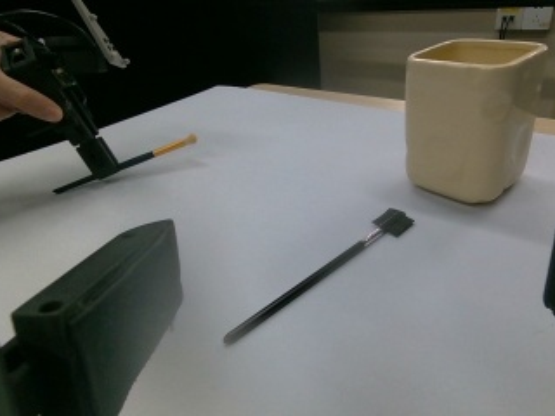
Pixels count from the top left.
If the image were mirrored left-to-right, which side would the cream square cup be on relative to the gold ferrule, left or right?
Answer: left
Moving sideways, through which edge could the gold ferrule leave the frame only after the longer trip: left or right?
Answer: right
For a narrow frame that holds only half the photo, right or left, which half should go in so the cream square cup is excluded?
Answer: left
